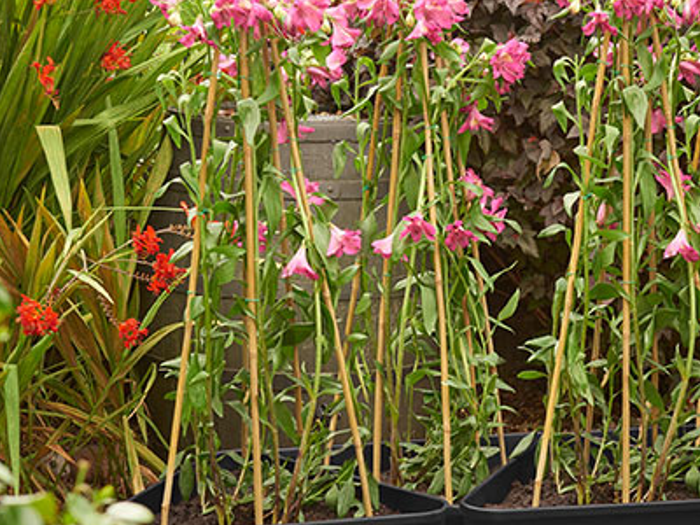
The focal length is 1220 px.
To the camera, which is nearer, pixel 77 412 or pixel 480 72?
pixel 480 72

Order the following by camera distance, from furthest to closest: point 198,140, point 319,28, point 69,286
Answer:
point 198,140
point 69,286
point 319,28

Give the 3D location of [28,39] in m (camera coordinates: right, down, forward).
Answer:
(-0.62, -0.43, 2.41)

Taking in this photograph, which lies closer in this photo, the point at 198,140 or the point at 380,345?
the point at 380,345

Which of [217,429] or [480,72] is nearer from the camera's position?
[480,72]

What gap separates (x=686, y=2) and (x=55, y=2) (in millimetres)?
1258

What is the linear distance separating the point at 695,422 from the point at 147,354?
1.17m

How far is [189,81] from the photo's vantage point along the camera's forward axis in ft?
7.21

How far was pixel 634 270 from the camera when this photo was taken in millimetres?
1922

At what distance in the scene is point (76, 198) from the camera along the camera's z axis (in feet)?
8.64

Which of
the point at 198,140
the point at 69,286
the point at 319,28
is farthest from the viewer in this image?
the point at 198,140

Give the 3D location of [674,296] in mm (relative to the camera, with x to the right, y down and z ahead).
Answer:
(575, 60, 2140)

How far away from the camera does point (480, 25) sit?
2655 mm

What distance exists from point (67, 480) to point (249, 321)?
907 millimetres

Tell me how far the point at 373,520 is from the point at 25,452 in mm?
968

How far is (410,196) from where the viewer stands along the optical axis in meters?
2.01

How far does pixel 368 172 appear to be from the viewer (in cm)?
208

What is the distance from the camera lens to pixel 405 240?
194cm

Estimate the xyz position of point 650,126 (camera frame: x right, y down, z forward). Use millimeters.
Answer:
(489, -221, 1975)

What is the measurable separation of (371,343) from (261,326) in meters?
0.74

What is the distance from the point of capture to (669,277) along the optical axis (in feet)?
8.10

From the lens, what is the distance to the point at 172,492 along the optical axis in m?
2.06

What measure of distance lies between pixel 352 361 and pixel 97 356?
0.66 m
